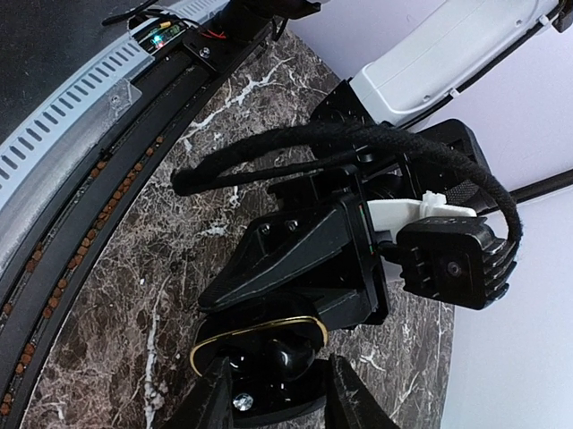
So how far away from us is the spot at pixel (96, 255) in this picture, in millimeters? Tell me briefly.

The range from the camera to the spot at pixel (96, 255) is 216 millimeters.

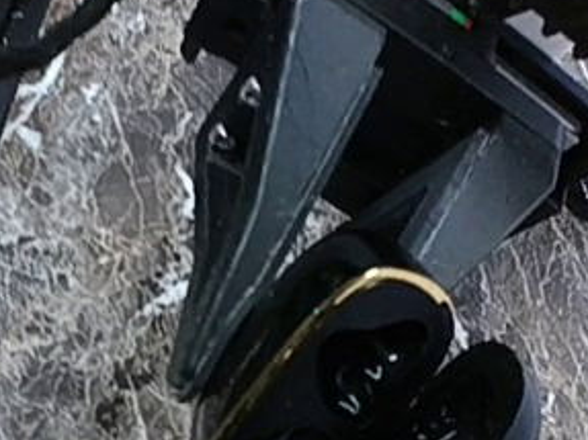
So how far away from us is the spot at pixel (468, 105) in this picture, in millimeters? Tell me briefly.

The range from the camera to the spot at pixel (468, 105) is 146 millimeters.

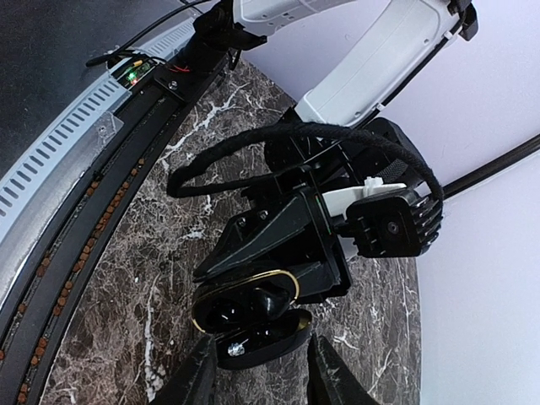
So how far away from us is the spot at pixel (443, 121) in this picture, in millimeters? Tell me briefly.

The range from the camera to the spot at pixel (443, 121) is 641 millimeters.

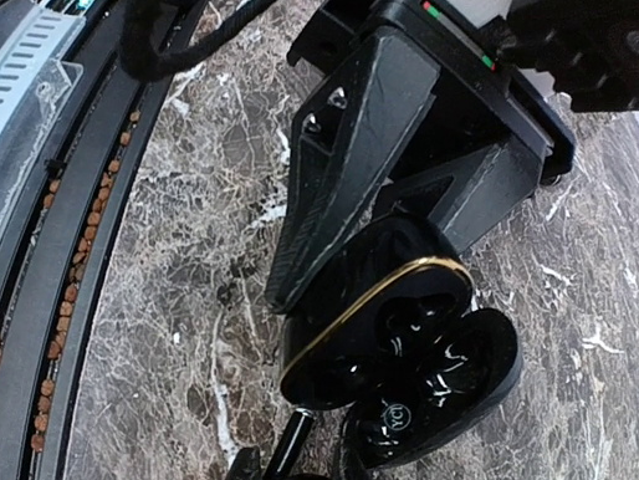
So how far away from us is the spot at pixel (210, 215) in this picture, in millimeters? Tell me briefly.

The range from the camera to the spot at pixel (210, 215) is 224 millimeters.

